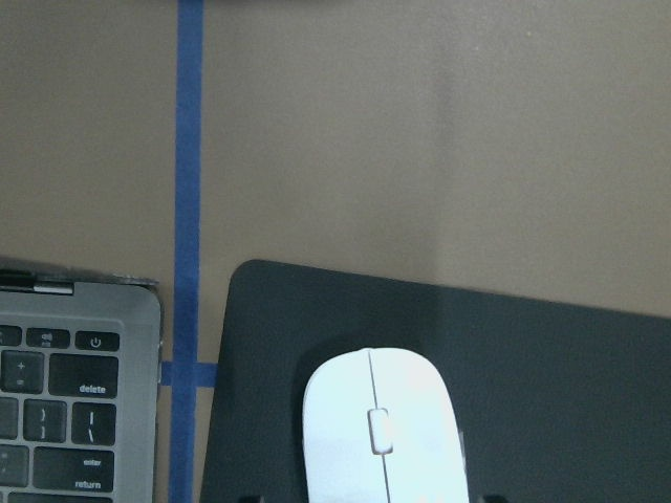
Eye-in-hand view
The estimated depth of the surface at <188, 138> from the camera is 18.5 centimetres.
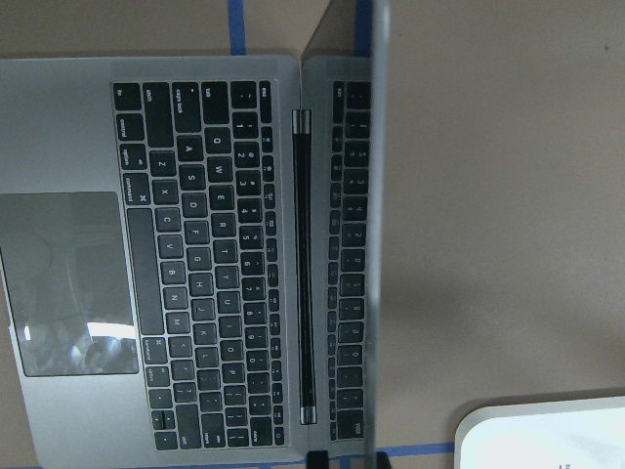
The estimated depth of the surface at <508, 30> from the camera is 28.9 centimetres.
